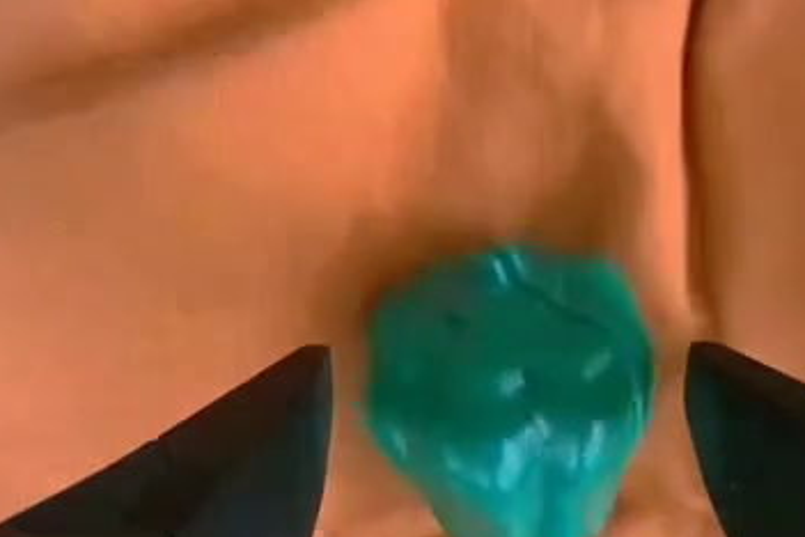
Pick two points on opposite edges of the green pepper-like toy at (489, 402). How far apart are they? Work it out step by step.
Physical size ≈ 4.5 cm
Edges: (368, 394), (652, 415)
Size in pixels = √((652 − 368)² + (415 − 394)²) = 285 px
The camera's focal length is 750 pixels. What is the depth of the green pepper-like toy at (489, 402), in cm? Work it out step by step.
Depth = focal length × physical size ÷ size in pixels = 750 × 4.5 ÷ 285 = 11.8 cm
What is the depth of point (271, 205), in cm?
11.3
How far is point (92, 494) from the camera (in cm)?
6.4
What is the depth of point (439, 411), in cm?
11.1
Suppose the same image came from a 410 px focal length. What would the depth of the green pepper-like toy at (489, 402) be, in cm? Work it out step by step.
Depth = focal length × physical size ÷ size in pixels = 410 × 4.5 ÷ 285 = 6.5 cm
